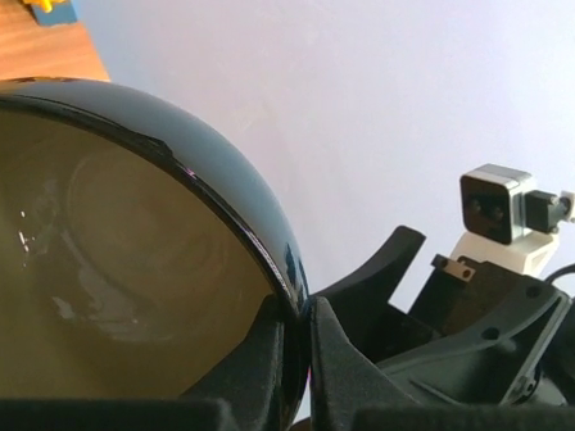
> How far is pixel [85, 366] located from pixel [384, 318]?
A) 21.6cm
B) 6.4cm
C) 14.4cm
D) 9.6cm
A
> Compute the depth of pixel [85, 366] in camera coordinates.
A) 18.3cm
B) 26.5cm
A
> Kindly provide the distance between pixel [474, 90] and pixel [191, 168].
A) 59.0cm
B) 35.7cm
A
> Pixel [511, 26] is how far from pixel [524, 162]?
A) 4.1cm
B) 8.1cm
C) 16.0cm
C
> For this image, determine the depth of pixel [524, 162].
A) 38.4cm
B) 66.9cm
B
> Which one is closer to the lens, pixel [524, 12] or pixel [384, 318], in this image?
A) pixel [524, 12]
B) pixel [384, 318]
B
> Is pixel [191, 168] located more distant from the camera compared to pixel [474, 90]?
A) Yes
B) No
B
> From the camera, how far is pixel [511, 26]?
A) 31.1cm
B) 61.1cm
B
